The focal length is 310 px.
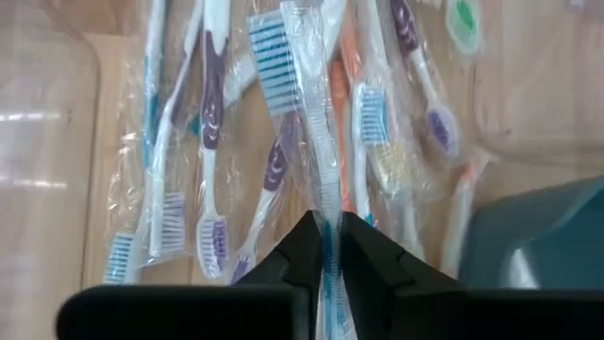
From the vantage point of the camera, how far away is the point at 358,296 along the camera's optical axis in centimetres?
8.2

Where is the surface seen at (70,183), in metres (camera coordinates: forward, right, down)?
(0.165, -0.126, 0.006)

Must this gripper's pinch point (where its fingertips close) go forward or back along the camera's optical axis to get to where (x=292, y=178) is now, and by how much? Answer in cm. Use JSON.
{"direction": "forward", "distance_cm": 5.6}

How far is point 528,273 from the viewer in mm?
168

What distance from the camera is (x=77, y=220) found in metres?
0.163

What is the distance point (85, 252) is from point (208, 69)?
11.8 cm

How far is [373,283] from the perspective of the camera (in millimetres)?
70

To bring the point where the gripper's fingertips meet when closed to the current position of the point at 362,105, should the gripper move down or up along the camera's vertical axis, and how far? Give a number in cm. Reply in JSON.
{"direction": "up", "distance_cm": 5.4}

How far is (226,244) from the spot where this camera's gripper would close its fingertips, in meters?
0.076

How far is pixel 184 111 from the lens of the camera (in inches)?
6.54

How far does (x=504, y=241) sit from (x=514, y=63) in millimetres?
112

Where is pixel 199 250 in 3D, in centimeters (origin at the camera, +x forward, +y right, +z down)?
(16.0, -5.4, 4.1)

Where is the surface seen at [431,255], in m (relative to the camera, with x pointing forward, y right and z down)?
(0.168, 0.072, 0.046)

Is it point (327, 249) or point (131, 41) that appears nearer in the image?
point (327, 249)

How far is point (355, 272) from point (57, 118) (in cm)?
18.2

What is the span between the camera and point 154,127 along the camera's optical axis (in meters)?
0.165

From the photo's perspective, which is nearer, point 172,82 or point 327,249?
point 327,249

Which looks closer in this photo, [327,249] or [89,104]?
[327,249]

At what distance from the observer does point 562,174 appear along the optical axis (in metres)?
0.176

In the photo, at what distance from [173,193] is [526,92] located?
21.1 cm

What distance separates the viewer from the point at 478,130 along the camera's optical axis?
0.577 ft

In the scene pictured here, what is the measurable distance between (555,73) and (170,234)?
241 millimetres

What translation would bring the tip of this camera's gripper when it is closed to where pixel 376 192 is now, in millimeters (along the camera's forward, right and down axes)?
(58, 30, -7)

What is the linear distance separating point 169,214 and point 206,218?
2.0 cm

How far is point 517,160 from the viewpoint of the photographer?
17.5cm
